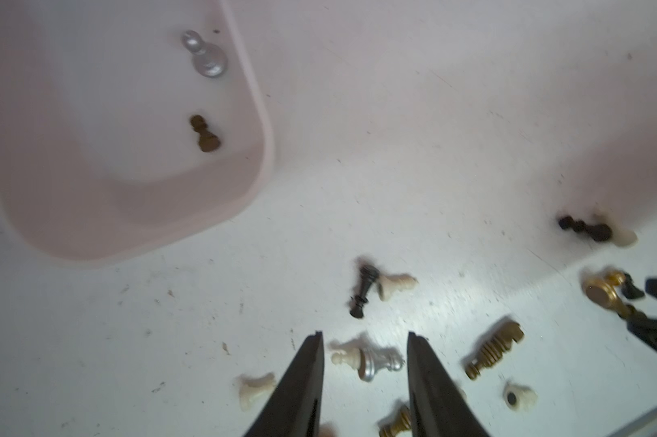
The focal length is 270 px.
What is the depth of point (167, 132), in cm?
22.4
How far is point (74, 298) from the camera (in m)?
0.217
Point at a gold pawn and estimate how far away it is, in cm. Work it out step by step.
Position in the image: (508, 334)
Edge pixels: (467, 375), (519, 325)
Size in pixels = sqrt((519 - 467)^2 + (375 - 325)^2) = 72 px
True size ≈ 6.3 cm
Depth = focal length * true size / size in pixels = 270 * 6.3 / 72 = 23.6 cm
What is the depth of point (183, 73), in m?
0.226
